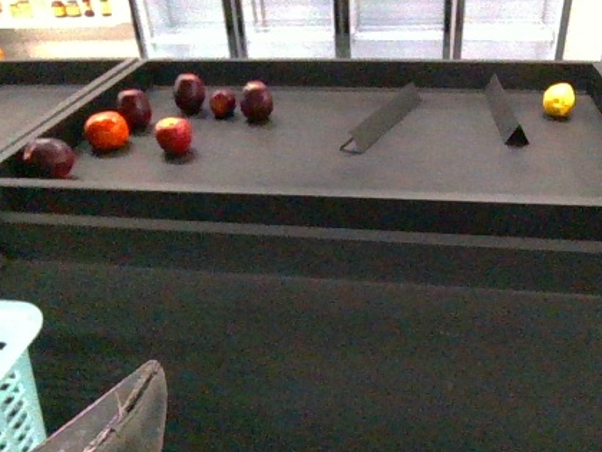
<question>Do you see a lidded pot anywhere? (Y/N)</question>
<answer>N</answer>
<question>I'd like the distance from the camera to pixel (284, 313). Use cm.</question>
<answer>74.7 centimeters</answer>
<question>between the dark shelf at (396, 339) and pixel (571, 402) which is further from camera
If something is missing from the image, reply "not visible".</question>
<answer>the dark shelf at (396, 339)</answer>
